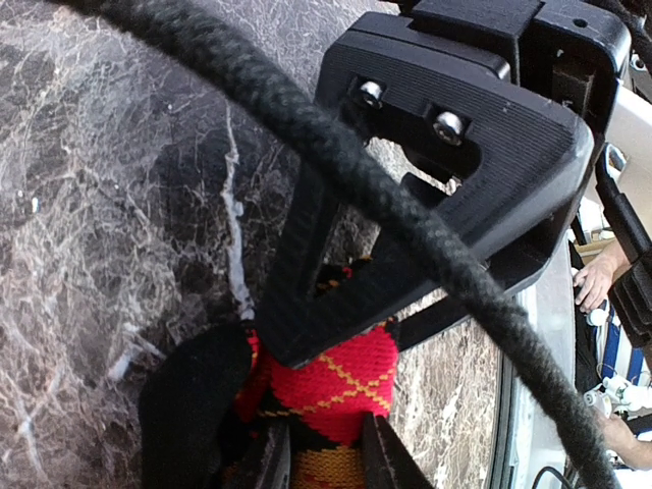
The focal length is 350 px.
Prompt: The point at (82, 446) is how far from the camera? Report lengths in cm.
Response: 6cm

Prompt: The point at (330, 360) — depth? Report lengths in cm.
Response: 9cm

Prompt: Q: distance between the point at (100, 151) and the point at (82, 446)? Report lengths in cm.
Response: 8cm

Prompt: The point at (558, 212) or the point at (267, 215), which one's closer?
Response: the point at (558, 212)

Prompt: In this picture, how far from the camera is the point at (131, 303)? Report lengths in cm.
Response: 8cm

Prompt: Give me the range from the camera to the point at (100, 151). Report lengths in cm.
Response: 8cm

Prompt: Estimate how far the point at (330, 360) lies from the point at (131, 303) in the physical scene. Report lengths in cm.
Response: 5cm

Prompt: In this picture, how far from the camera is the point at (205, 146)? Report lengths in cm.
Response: 10cm

